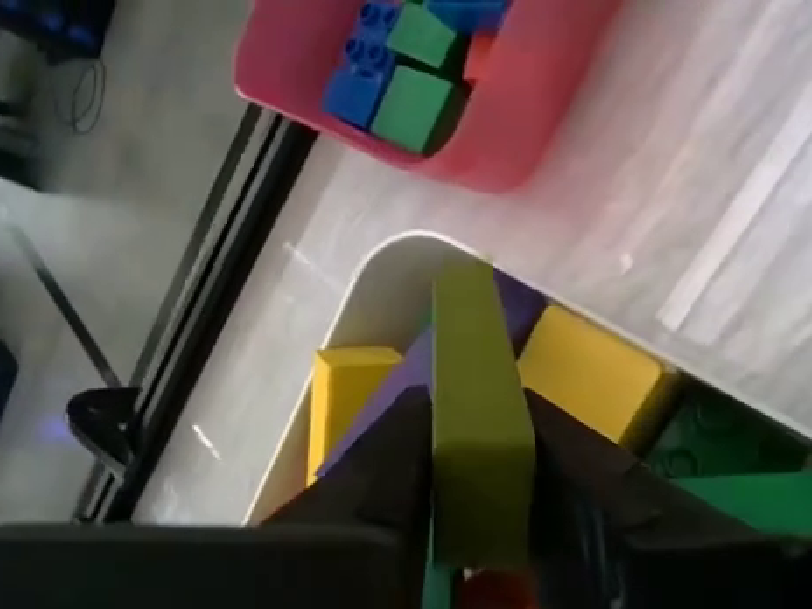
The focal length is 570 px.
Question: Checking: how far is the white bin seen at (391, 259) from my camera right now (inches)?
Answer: ~6.6 inches.

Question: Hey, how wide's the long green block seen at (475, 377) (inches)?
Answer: ~0.6 inches.

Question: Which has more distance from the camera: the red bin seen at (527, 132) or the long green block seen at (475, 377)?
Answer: The red bin.

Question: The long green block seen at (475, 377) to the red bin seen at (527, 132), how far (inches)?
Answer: ~5.4 inches.

